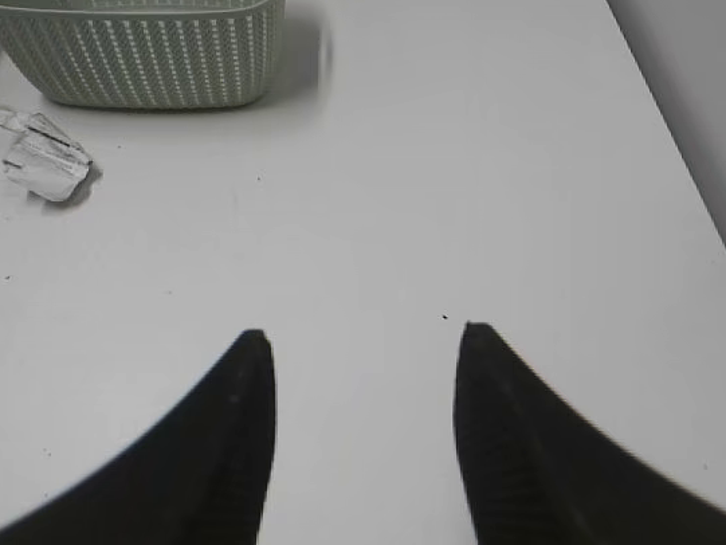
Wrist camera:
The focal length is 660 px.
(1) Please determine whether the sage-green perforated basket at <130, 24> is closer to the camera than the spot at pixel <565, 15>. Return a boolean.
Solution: True
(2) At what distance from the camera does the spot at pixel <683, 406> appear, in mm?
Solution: 361 millimeters.
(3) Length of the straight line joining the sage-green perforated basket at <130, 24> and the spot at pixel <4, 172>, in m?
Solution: 0.124 meters.
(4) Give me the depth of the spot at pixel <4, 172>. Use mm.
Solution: 425 millimeters.
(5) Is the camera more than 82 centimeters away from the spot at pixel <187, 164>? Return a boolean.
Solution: False
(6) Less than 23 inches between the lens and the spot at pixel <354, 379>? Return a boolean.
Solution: True
